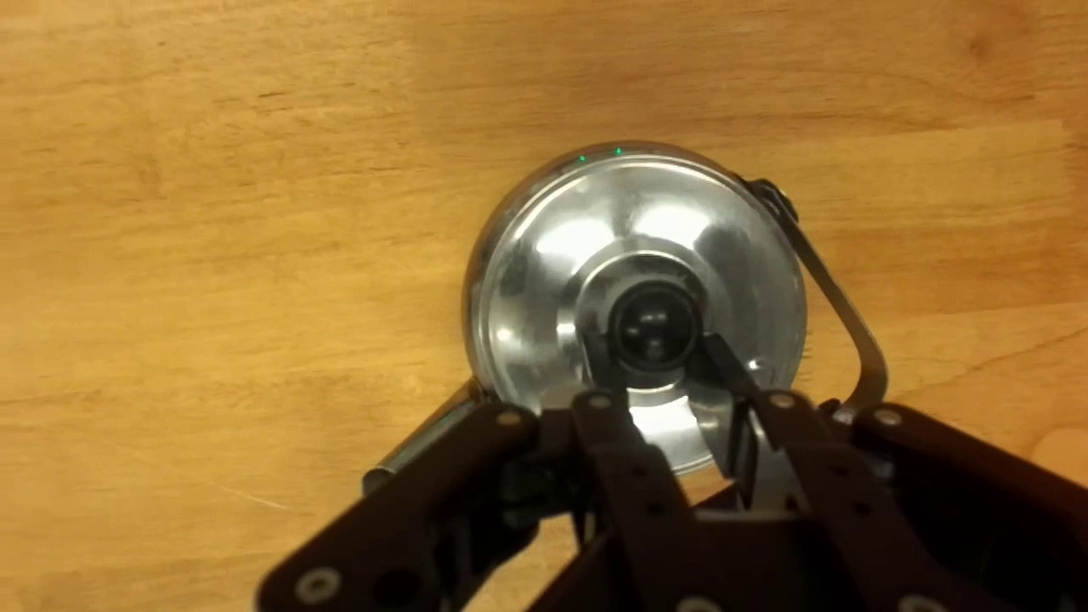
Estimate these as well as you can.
- Is the dark knob too wide for a parallel gripper with a 4.9 cm stroke? Write 1 for yes and 0 for no.
- 0
- Express, in the camera's frame, the shift needed to bring the shiny round lid near (629, 215) to the location of the dark knob near (655, 320): left/right, up/down, forward/back. Give it in cm.
- Right by 0.5 cm / down by 3.0 cm / back by 1.2 cm.
